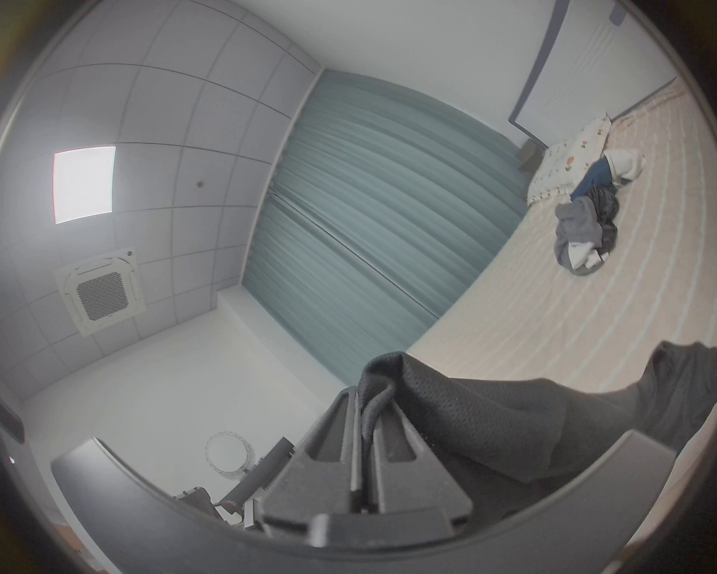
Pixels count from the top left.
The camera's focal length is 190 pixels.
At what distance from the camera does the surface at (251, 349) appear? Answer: Somewhere near 104 inches.
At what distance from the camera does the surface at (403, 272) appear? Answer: Somewhere near 73 inches.
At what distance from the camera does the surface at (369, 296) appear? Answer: Somewhere near 82 inches.
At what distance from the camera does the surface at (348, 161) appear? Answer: Somewhere near 69 inches.
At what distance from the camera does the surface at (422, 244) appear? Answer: Somewhere near 67 inches.
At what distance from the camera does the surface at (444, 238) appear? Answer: Somewhere near 63 inches.
